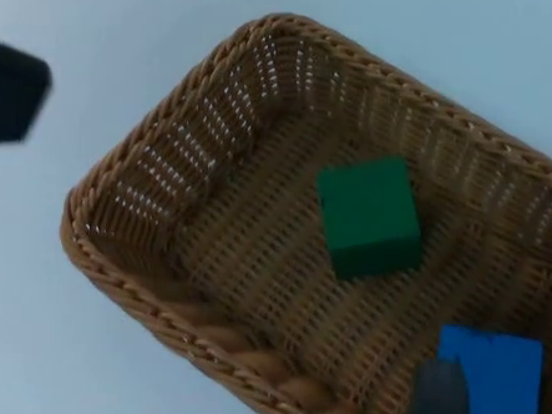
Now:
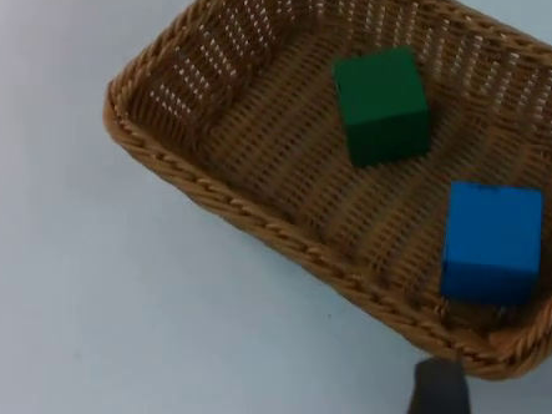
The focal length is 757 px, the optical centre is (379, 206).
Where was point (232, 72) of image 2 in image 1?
[210, 163]
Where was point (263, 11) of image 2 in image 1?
[246, 97]
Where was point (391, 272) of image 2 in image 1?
[373, 406]
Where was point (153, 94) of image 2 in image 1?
[119, 198]
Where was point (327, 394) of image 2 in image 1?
out of view
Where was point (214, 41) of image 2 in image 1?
[190, 135]
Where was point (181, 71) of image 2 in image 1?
[151, 170]
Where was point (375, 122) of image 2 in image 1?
[361, 246]
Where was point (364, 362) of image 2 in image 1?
out of view
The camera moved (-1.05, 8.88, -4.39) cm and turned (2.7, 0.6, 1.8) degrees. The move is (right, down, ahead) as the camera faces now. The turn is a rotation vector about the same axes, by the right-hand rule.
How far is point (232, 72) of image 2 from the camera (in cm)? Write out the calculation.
Match in image 1: (210, 163)
Lens distortion: small
Without the rotation = (210, 163) rotated by (-2.7, -0.6, -1.8) degrees = (201, 204)
Parallax in y = 204 - 72 = 132 px
Pixels from centre = 204 - 206 = -2 px
Depth = (focal length * move down - pixels from centre * move ahead) / parallax = (757 * 8.88 - (-2) * (-4.39)) / 132 = (6722.16 - 8.78) / 132 = 6713.38 / 132 = 50.9 cm
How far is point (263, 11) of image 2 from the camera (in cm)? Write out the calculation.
Match in image 1: (246, 97)
Lens distortion: small
Without the rotation = (246, 97) rotated by (-2.7, -0.6, -1.8) degrees = (236, 137)
Parallax in y = 137 - 11 = 126 px
Pixels from centre = 137 - 206 = -69 px
Depth = (focal length * move down - pixels from centre * move ahead) / parallax = (757 * 8.88 - (-69) * (-4.39)) / 126 = (6722.16 - 302.91) / 126 = 6419.25 / 126 = 50.9 cm
